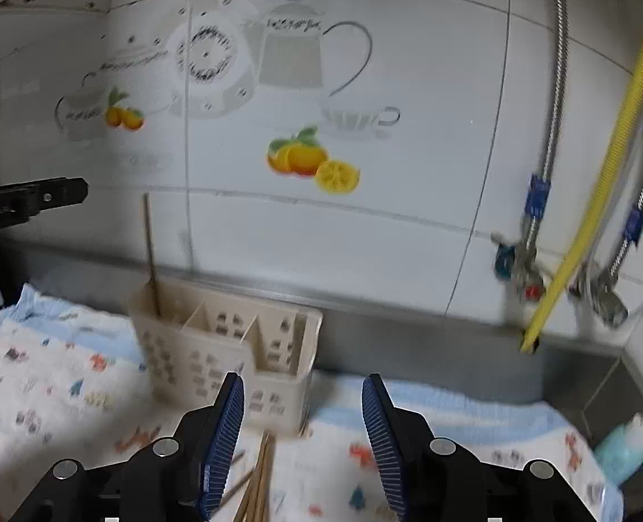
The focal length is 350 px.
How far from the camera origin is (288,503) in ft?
0.914

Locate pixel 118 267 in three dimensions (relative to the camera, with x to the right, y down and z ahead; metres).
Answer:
(-0.283, 0.004, 0.427)

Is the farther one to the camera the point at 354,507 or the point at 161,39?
the point at 161,39

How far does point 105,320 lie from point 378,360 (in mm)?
400

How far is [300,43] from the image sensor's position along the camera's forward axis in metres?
0.300

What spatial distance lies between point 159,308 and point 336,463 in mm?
263

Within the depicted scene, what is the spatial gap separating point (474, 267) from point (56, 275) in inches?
24.65

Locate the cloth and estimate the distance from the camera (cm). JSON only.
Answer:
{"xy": [36, 392], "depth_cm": 32.7}

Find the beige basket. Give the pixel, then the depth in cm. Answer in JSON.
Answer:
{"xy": [211, 347], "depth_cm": 29.0}

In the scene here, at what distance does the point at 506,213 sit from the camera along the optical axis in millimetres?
341

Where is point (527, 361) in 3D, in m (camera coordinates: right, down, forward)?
(0.278, 0.126, 0.390)

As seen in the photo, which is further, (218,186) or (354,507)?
(218,186)

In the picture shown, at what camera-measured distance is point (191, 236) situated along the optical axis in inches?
16.54

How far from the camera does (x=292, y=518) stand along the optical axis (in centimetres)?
26.5

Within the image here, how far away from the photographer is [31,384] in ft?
1.097

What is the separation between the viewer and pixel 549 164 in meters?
0.273

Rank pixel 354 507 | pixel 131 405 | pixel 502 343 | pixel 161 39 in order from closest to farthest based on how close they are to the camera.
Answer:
1. pixel 354 507
2. pixel 161 39
3. pixel 131 405
4. pixel 502 343

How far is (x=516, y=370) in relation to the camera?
40.0 centimetres

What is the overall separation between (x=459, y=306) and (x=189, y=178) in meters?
0.360
